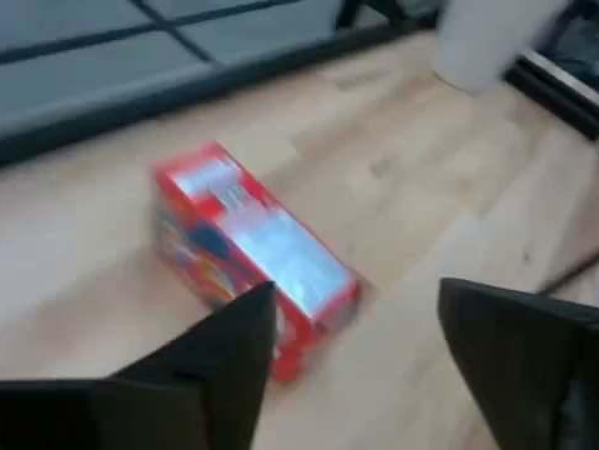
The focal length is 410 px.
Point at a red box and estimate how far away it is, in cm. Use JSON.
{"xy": [233, 241], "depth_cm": 20.4}
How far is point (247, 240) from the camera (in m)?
0.207
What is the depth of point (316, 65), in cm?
49.5
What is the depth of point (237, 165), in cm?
23.9
